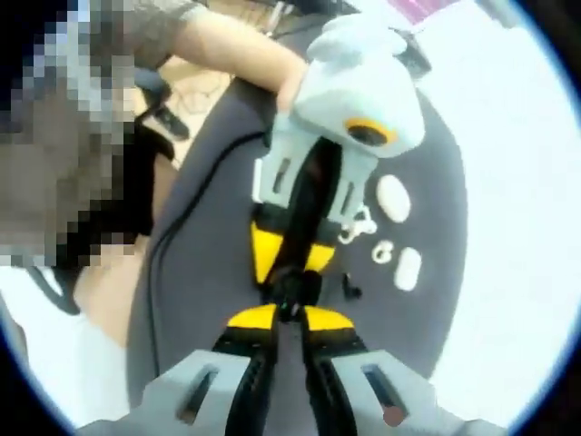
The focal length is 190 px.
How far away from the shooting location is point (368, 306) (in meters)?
0.211

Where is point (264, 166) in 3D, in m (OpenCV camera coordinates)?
(-0.017, -0.035, 0.124)

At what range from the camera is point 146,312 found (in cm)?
12.1

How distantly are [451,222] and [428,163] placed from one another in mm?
160

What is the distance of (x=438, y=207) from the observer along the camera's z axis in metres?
0.316

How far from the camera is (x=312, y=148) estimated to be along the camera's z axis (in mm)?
133

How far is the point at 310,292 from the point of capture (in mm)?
140

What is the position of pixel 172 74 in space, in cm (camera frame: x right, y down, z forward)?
(-83.9, -103.5, 88.1)

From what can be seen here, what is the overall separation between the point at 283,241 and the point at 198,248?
0.240 feet

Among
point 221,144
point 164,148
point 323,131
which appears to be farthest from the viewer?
point 164,148

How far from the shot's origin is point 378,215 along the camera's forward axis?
231 mm

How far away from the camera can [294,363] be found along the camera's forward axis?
166 mm

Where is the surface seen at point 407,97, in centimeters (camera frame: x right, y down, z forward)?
(5.6, -5.8, 6.6)

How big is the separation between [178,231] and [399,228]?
27.5 cm

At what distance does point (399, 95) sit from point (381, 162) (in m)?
0.202

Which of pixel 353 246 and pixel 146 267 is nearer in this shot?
pixel 146 267

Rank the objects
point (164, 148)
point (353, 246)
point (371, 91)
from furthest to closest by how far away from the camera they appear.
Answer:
point (164, 148) > point (353, 246) > point (371, 91)

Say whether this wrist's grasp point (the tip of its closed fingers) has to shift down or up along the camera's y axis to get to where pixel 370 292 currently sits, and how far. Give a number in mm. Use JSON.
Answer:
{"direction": "down", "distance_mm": 37}

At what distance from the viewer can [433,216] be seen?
0.983 feet

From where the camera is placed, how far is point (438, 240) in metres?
0.301

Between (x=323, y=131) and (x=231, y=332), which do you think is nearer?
(x=231, y=332)

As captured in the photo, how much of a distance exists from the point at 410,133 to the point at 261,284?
158 mm

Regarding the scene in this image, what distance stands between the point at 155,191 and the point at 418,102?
0.669 m

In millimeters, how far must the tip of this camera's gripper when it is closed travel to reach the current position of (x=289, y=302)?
14

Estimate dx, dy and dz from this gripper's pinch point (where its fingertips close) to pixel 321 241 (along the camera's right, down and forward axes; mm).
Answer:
(13, -38, 19)

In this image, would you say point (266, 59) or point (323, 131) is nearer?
point (323, 131)

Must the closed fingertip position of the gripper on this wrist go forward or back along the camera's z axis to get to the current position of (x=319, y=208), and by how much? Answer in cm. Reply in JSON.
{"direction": "forward", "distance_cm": 2.4}
